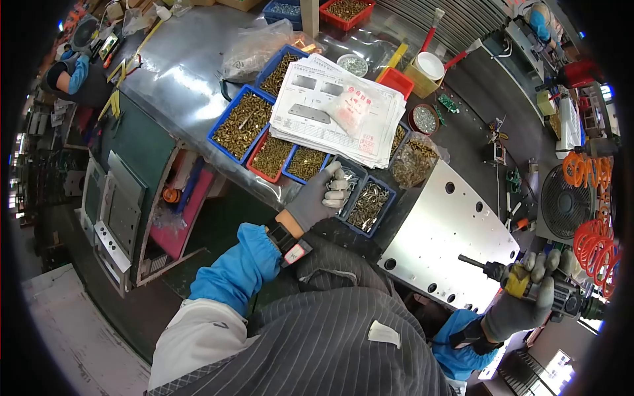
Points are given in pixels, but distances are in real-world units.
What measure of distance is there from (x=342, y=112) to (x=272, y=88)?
0.23 meters

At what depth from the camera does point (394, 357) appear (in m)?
0.17

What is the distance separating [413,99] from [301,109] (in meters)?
0.36

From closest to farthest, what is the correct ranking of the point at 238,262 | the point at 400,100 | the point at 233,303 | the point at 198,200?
the point at 233,303 < the point at 238,262 < the point at 400,100 < the point at 198,200

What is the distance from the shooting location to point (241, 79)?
1.729 feet

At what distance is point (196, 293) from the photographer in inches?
10.04

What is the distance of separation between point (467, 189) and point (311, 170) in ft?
1.37

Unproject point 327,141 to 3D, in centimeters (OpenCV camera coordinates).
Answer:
(2.5, -13.9, 48.9)

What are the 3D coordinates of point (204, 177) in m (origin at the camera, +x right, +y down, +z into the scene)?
(-0.586, -0.103, 0.935)

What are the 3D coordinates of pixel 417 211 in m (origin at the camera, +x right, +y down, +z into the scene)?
(0.228, 0.033, 0.419)

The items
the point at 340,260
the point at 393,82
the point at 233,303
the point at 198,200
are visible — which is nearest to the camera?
the point at 233,303

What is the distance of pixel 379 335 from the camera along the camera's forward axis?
200 mm

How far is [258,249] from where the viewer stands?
33.7 cm

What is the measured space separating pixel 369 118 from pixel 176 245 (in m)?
1.14

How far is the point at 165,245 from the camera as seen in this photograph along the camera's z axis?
0.95 metres

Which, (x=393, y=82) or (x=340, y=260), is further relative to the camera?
(x=393, y=82)

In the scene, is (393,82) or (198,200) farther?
(198,200)

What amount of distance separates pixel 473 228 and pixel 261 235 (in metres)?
0.53

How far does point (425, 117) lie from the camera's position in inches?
20.92

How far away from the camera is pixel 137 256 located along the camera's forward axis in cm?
57.8

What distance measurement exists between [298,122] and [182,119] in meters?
0.44

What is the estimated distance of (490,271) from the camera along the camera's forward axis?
0.593 feet

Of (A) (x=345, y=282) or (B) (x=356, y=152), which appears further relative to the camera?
(B) (x=356, y=152)
